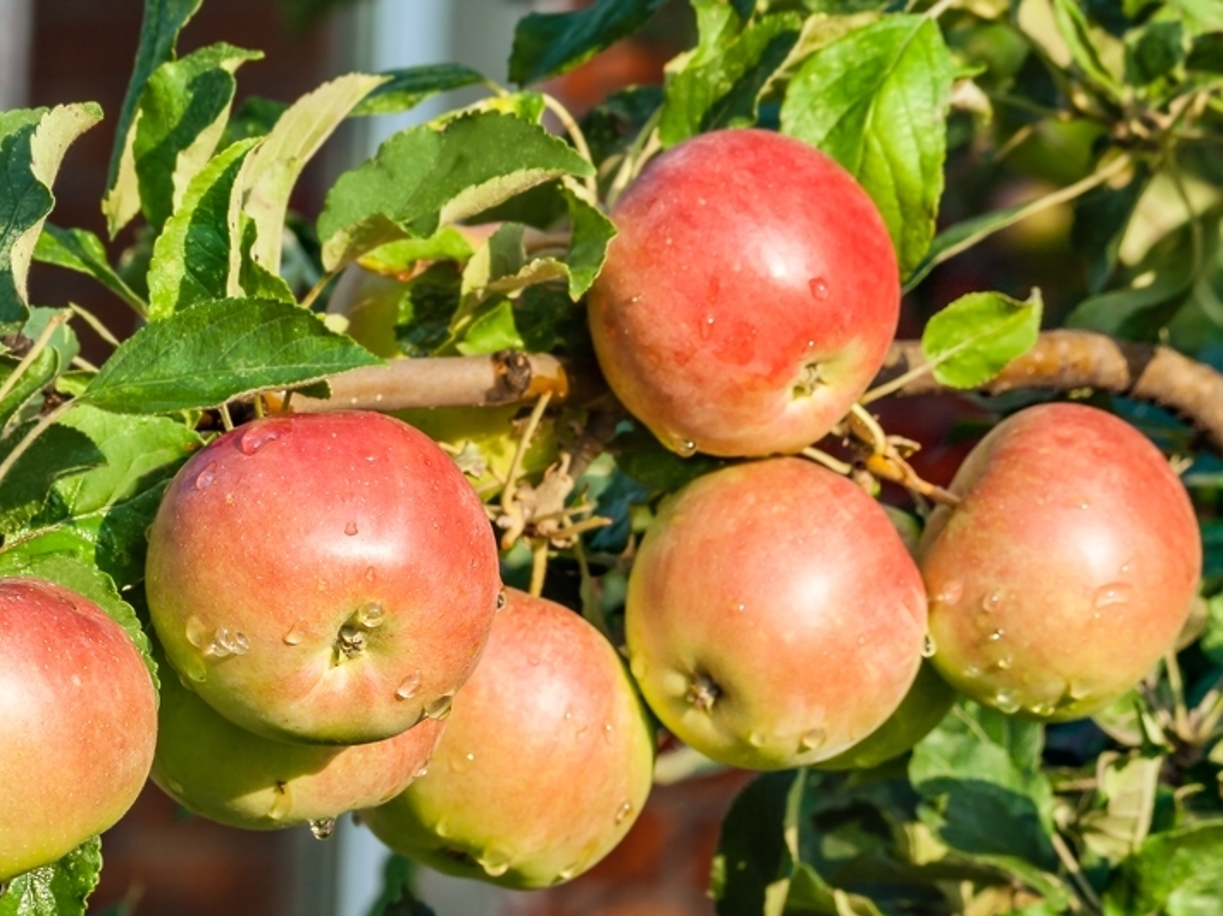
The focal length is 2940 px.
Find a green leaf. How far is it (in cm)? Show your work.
Position in the image: (221, 358)
Edges: (86, 389), (352, 341)
Size in the image = √((352 − 86)² + (389 − 341)²) = 270 px
Physical size ≈ 5.5 cm
Distance from the camera = focal length × physical size ÷ size in the image = 2940 × 5.5 ÷ 270 = 59.9 cm
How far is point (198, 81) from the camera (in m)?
0.682
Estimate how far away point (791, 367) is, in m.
0.658
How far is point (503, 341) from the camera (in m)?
0.685
